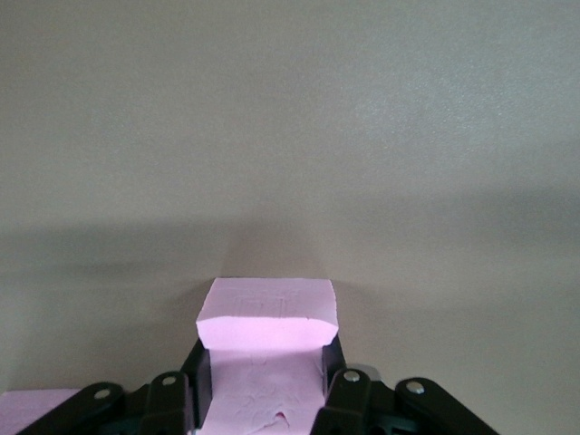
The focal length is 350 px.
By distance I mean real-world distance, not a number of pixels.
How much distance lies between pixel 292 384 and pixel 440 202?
0.399ft

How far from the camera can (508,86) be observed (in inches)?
7.12

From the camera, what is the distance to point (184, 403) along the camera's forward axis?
0.101m

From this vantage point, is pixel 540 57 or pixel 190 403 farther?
pixel 540 57

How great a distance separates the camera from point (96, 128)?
18.4 cm

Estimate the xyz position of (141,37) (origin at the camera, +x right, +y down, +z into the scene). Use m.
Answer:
(-0.077, -0.093, 0.178)

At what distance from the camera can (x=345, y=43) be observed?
17.8 centimetres

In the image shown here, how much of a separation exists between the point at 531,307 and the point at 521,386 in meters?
0.048

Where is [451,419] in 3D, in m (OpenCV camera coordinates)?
(0.043, 0.053, 0.092)

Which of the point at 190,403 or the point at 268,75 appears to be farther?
the point at 268,75

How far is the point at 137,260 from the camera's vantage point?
0.192m

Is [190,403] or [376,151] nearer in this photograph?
[190,403]

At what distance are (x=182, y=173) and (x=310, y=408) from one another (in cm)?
12.8

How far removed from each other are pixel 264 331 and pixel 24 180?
158 millimetres

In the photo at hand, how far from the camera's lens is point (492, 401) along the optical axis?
8.01 inches

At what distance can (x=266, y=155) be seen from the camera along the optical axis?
0.185 meters

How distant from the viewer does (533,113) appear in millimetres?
183
